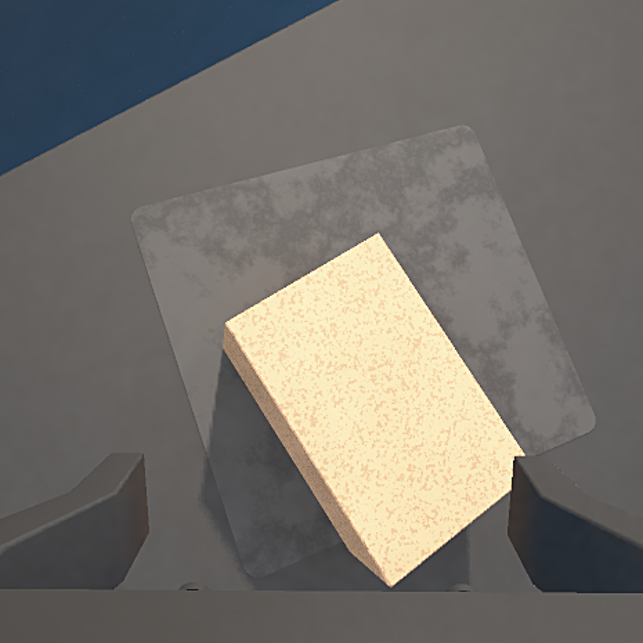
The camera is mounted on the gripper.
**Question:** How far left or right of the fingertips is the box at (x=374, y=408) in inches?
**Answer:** 0.8 inches to the right

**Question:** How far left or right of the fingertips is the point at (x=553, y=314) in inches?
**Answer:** 6.2 inches to the right

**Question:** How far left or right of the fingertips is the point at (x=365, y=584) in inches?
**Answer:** 0.8 inches to the right

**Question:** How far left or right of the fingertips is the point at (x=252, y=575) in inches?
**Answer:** 1.7 inches to the left

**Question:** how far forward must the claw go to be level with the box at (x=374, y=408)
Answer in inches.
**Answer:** about 5.4 inches

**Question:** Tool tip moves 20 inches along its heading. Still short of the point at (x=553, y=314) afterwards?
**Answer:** nope

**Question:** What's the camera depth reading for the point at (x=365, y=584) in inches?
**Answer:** about 13.1 inches

